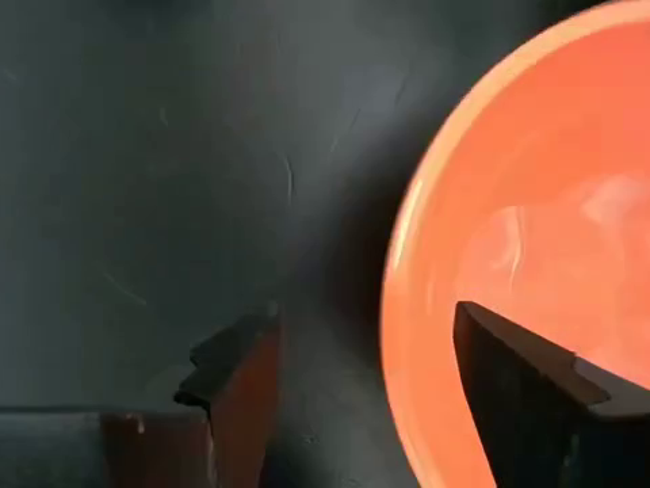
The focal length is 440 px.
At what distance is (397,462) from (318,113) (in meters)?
0.17

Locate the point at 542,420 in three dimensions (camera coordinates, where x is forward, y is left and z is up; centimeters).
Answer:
(6.9, -3.4, -2.8)

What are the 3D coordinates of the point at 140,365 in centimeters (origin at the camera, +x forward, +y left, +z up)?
(18.3, 7.8, -5.1)

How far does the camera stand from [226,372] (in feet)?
0.23

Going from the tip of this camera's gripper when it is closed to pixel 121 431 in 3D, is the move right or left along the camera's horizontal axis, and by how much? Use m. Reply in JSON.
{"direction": "left", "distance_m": 0.027}

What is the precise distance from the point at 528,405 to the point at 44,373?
0.599ft

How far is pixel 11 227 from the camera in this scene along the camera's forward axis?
0.592 ft

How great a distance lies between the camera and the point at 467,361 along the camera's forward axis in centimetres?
9.6

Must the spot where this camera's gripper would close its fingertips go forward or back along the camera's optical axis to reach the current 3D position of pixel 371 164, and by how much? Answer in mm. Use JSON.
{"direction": "forward", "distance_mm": 95}

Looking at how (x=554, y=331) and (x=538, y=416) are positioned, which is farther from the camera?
(x=554, y=331)

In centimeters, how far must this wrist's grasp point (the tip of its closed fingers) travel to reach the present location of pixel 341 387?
10.5

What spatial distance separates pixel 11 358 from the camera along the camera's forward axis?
17.4cm

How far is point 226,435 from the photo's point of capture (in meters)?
0.07

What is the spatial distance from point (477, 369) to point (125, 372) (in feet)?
0.49

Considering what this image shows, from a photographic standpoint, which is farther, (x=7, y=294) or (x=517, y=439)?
(x=7, y=294)

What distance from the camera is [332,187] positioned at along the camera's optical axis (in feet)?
0.66

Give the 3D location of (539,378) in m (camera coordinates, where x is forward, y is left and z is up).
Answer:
(0.069, -0.034, -0.021)

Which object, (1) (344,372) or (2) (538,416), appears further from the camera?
(1) (344,372)

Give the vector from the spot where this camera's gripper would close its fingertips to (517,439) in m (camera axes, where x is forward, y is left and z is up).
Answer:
(-0.032, -0.025, -0.015)

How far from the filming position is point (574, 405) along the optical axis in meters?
0.06

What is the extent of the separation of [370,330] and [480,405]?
11.1cm

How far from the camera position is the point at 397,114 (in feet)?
0.68

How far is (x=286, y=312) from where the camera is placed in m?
0.19

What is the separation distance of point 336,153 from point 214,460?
15.9cm

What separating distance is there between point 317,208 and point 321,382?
8.0 cm
